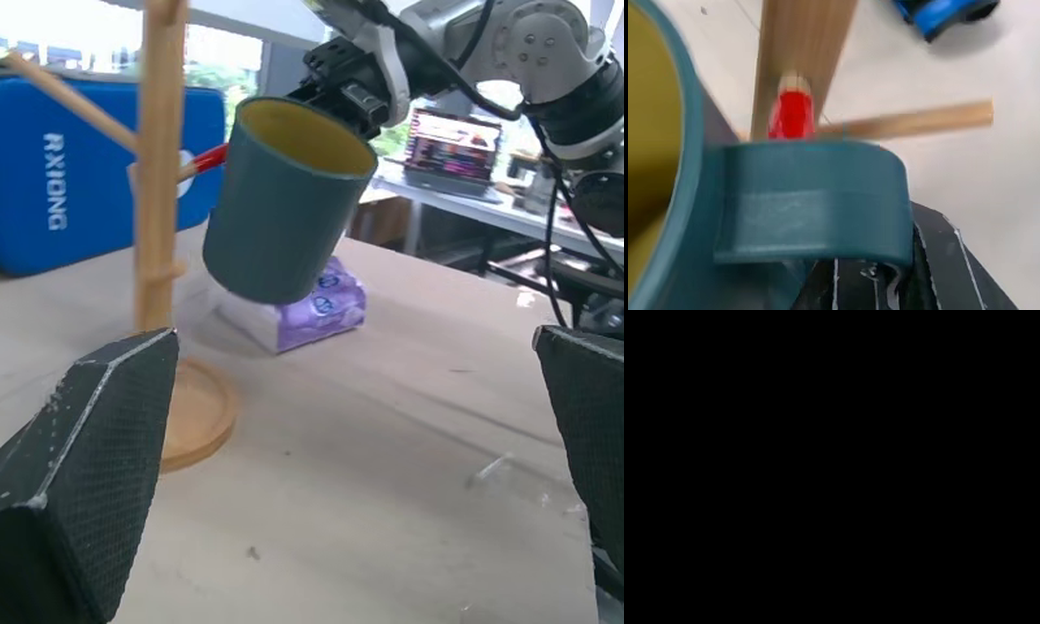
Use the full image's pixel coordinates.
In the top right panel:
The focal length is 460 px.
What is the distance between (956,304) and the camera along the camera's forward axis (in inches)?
2.50

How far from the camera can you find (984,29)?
14.02 inches

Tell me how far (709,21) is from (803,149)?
261 mm

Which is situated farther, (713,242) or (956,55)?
(956,55)

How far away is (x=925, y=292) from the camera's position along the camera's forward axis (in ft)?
0.22

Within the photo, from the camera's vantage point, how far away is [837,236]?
0.07 metres

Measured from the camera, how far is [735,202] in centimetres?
6.7

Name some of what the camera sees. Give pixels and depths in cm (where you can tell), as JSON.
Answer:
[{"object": "red-tipped peg", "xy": [789, 109]}, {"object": "squarish loop handle", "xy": [811, 202], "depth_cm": 6.6}]

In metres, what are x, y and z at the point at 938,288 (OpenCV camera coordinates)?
(0.015, 0.019, 0.065)

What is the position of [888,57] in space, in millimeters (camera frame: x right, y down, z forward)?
(38, -68, 324)

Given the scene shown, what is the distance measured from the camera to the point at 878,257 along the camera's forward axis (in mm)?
66

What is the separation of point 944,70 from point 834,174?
281 millimetres

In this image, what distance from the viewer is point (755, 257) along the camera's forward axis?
0.07 metres

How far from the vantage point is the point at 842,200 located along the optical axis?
0.07 m

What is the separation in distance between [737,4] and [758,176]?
27.3 cm
